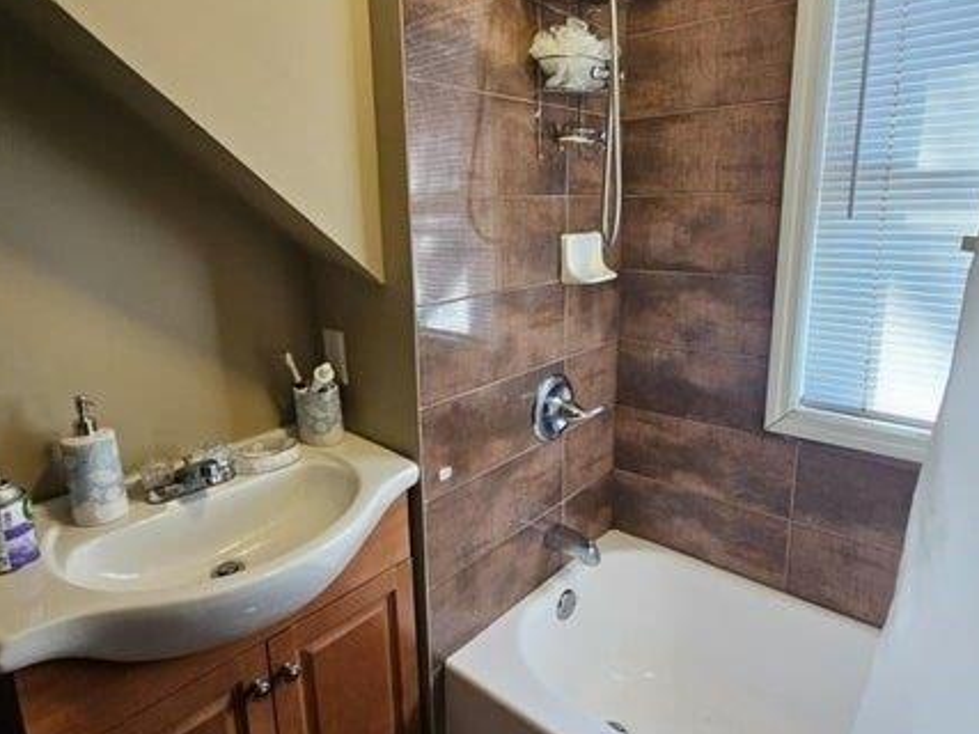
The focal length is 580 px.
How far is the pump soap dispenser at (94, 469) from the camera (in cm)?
100.1
